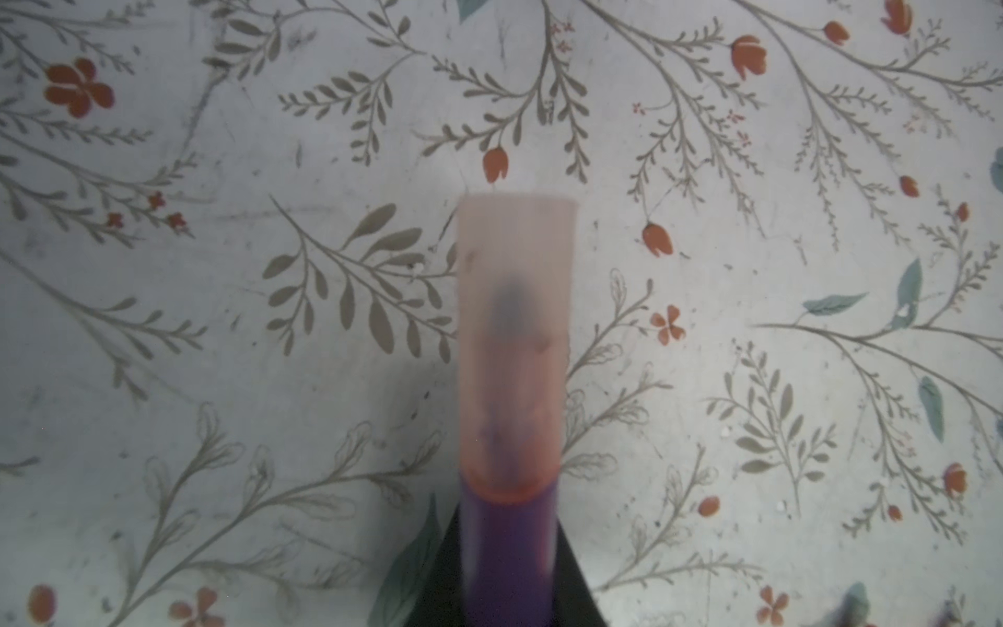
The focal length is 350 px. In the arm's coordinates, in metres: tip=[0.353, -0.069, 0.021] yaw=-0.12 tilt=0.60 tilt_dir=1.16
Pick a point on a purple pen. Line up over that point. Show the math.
Purple pen: pixel (507, 542)
Where the gripper would land: (498, 504)
Error right in the picture ≈ -0.003 m
Error up in the picture ≈ 0.003 m
Picture right, in the arm's axes = (cos(yaw), sin(yaw)) = (cos(-0.12), sin(-0.12)) = (0.993, -0.120)
Picture up, in the arm's axes = (-sin(yaw), cos(yaw)) = (0.120, 0.993)
Move = error right × picture right + error up × picture up = -0.003 × (0.993, -0.120) + 0.003 × (0.120, 0.993) = (-0.003, 0.003) m
Target = tip + move = (0.353, -0.069) + (-0.003, 0.003) = (0.350, -0.066) m
Length of the move = √((-0.003)² + 0.003²) = 0.004 m
Already lined up (within 0.02 m)? 0.004 < 0.02, so yes
